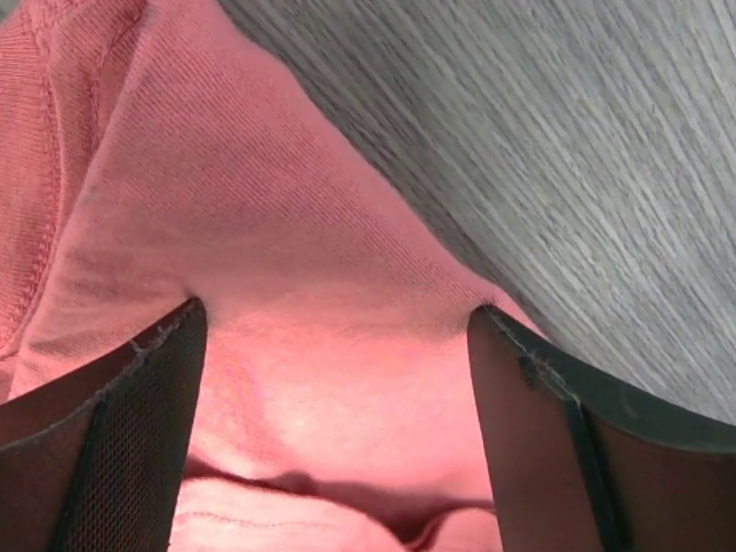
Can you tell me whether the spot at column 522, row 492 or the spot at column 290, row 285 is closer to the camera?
the spot at column 522, row 492

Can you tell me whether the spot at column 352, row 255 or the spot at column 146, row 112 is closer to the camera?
the spot at column 146, row 112

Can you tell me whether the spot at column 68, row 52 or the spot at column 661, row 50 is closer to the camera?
the spot at column 68, row 52

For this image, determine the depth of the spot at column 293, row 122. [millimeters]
Close to 123 millimetres.

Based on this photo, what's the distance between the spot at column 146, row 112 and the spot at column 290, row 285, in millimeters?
I get 51 millimetres.

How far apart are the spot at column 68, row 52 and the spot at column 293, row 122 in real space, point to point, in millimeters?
I get 43 millimetres.

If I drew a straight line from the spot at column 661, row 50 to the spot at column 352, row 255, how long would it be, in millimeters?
Around 82 millimetres.

